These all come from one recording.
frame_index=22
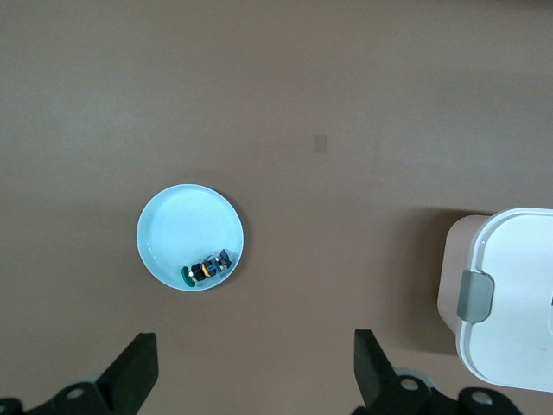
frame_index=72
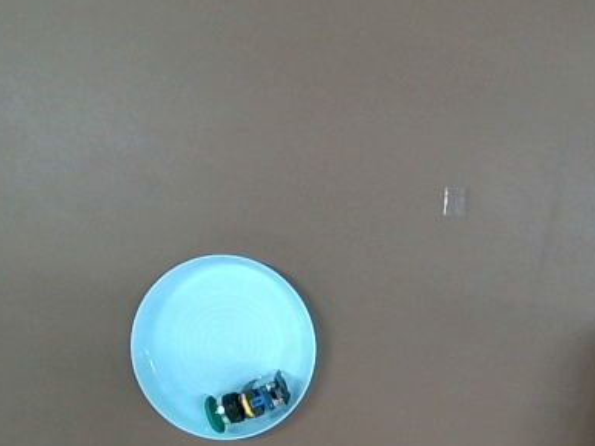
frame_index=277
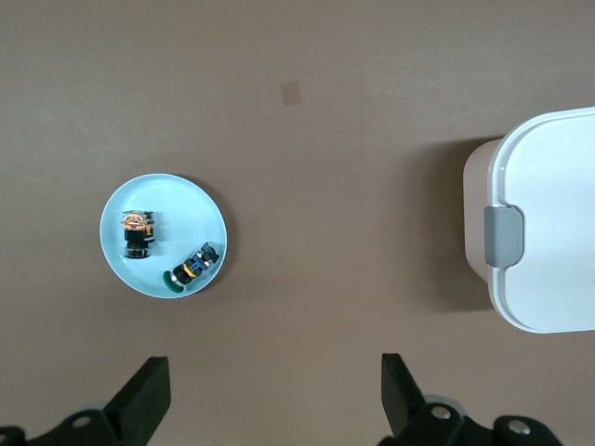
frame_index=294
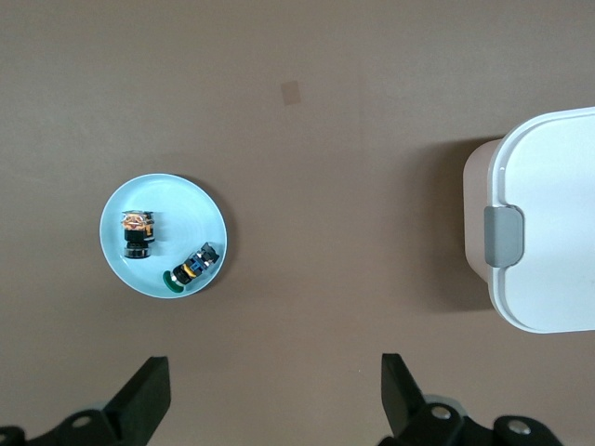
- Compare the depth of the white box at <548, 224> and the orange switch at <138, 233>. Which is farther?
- the orange switch
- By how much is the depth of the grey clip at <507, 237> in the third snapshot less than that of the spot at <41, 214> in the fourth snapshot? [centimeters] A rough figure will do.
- 16 cm
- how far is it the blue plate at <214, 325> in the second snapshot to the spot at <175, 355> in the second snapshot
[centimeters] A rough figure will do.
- 5 cm
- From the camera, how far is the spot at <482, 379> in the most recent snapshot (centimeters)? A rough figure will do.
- 57 cm
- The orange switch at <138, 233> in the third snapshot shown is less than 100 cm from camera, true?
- yes
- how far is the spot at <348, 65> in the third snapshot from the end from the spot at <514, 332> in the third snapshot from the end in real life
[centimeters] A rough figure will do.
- 31 cm
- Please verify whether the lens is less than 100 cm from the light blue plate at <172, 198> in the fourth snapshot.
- yes
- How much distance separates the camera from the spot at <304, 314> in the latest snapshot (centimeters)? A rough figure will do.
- 56 cm
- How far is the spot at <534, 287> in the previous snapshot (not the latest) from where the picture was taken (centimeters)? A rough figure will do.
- 38 cm
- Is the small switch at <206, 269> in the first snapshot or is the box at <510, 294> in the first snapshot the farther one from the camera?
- the small switch
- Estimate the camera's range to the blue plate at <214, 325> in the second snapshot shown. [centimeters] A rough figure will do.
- 60 cm
